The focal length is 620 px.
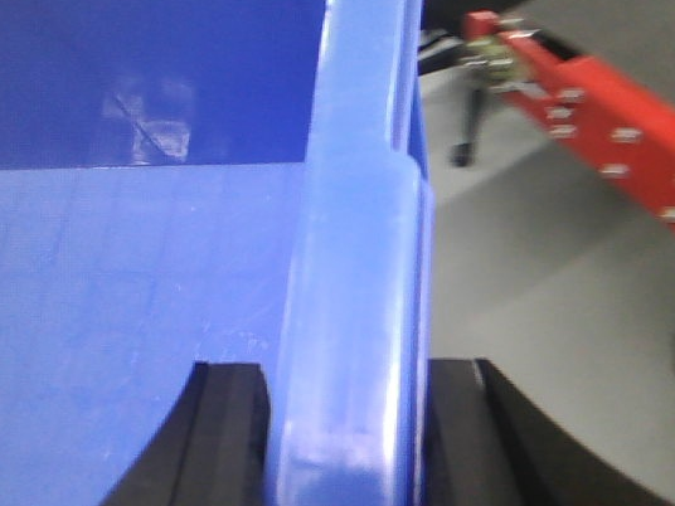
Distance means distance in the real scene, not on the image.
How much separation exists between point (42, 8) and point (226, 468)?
225 millimetres

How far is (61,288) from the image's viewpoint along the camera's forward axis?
1.010 ft

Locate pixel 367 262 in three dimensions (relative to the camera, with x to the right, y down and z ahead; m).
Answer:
(0.005, 0.002, 0.106)

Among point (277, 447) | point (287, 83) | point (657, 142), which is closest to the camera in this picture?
point (277, 447)

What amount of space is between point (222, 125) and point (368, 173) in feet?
0.558

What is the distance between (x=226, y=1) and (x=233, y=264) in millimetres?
122

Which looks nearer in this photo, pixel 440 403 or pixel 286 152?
pixel 440 403

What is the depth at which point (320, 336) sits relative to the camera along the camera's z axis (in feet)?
0.327

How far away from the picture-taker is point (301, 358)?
0.098 metres

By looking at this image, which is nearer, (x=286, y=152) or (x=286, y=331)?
(x=286, y=331)

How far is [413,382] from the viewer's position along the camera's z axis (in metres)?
0.097

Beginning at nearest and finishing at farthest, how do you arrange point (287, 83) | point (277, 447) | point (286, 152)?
point (277, 447) < point (287, 83) < point (286, 152)

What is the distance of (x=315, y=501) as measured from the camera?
0.285 ft

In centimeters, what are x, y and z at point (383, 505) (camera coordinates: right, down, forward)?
(0.6, 3.4, 8.5)

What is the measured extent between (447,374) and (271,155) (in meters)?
0.221

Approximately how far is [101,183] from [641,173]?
556mm

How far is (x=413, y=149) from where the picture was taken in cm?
15.3

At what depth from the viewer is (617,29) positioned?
735mm

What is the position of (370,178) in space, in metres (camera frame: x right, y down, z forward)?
(0.006, -0.014, 0.115)

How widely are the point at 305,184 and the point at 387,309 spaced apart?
0.100 feet

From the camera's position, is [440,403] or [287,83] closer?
[440,403]

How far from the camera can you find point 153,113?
27.5 cm

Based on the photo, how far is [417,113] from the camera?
0.523 feet
